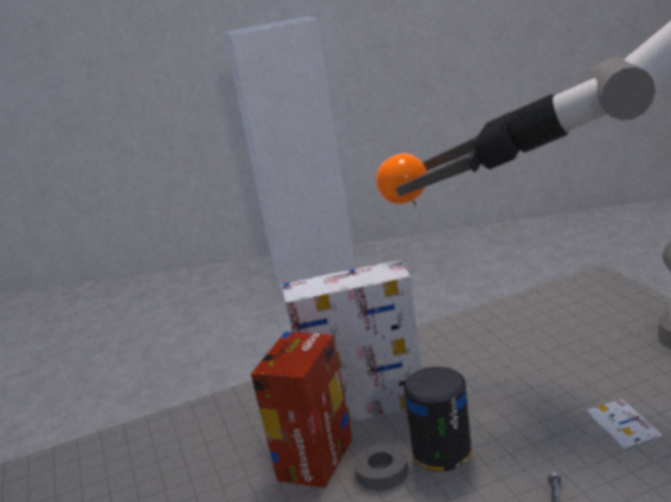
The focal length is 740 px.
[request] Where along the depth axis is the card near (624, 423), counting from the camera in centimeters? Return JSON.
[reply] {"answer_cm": 91}
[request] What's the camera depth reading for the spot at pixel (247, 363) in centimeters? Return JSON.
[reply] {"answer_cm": 285}
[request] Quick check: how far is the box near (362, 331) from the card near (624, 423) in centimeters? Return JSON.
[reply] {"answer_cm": 35}
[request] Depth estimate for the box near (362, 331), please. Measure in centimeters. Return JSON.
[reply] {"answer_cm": 95}
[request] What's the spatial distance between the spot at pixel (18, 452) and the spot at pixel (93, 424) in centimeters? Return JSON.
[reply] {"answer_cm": 26}
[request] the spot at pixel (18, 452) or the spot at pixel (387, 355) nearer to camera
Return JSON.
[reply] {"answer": "spot at pixel (387, 355)"}
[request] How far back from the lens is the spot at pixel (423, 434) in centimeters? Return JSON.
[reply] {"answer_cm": 86}
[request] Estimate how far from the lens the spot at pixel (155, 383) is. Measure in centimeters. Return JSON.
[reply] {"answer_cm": 283}
